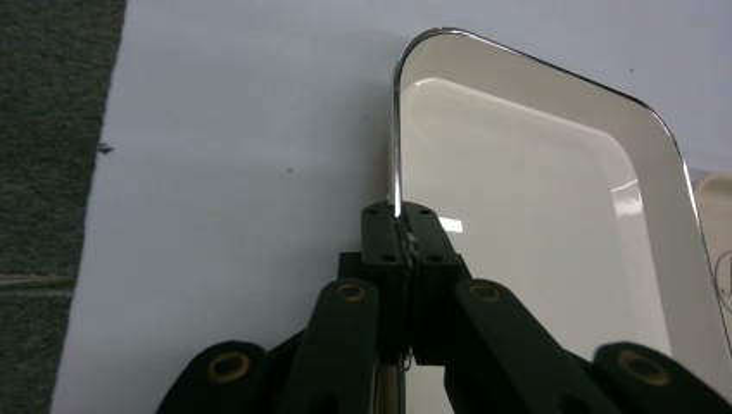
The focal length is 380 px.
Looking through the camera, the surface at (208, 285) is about 11 cm away.
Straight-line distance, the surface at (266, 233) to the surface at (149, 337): 4 cm.
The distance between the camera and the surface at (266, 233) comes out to 12 cm.
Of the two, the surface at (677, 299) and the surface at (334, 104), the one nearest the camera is the surface at (334, 104).
